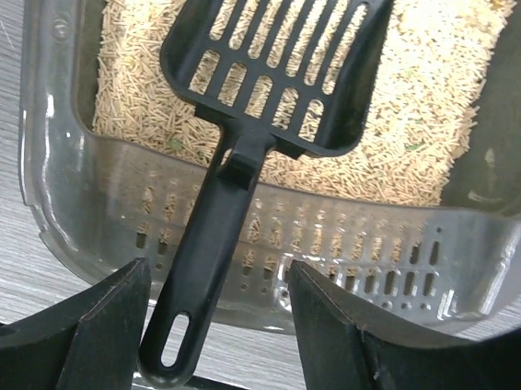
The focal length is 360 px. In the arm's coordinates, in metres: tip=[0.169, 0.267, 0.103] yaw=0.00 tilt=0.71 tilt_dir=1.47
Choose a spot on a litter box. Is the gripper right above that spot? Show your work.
Litter box: at (443, 266)
Where the gripper would land: (218, 268)
Error right in the image ≈ 0.110 m
Error up in the image ≈ -0.007 m
Image right, in the arm's axes = (cos(yaw), sin(yaw)) = (cos(0.00), sin(0.00)) = (1.000, 0.000)
Image up, in the arm's axes = (-sin(yaw), cos(yaw)) = (0.000, 1.000)
Move = error right × image right + error up × image up = 0.110 × (1.000, 0.000) + (-0.007) × (0.000, 1.000) = (0.110, -0.007) m
Goal = tip + move = (0.169, 0.267) + (0.110, -0.007) = (0.279, 0.260) m
Distance to move = √(0.110² + (-0.007)²) = 0.110 m
Lined up (within 0.02 m)? 0.110 ≥ 0.02, so no
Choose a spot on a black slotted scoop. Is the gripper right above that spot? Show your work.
Black slotted scoop: at (191, 290)
Where the gripper would land: (218, 268)
Error right in the image ≈ -0.012 m
Error up in the image ≈ -0.004 m
Image right, in the arm's axes = (cos(yaw), sin(yaw)) = (cos(0.00), sin(0.00)) = (1.000, 0.000)
Image up, in the arm's axes = (-sin(yaw), cos(yaw)) = (0.000, 1.000)
Move = error right × image right + error up × image up = -0.012 × (1.000, 0.000) + (-0.004) × (0.000, 1.000) = (-0.012, -0.004) m
Goal = tip + move = (0.169, 0.267) + (-0.012, -0.004) = (0.157, 0.263) m
Distance to move = √((-0.012)² + (-0.004)²) = 0.013 m
Lined up (within 0.02 m)? 0.013 < 0.02, so yes
